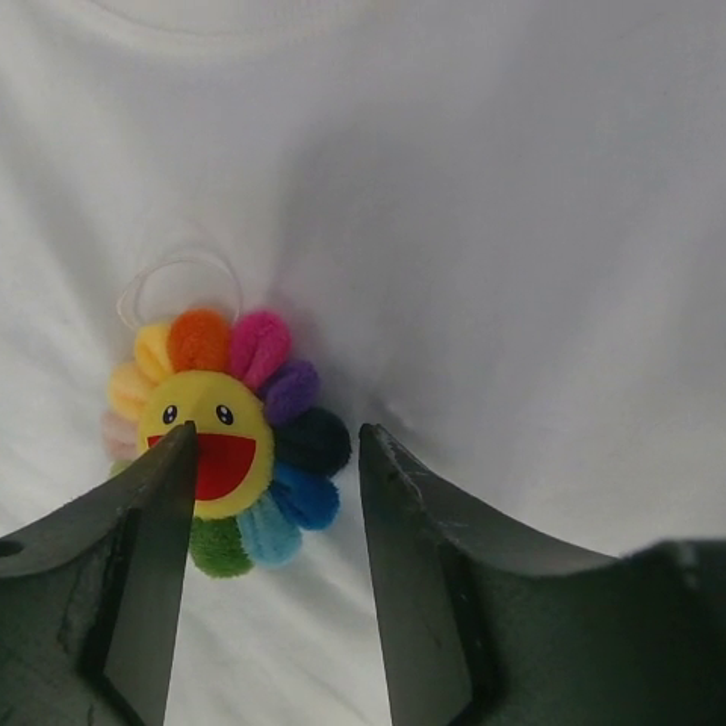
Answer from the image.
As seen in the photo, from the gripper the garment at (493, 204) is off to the right.
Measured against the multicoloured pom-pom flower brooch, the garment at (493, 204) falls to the right in the image.
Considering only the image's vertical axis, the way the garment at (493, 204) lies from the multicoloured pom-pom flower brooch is up.
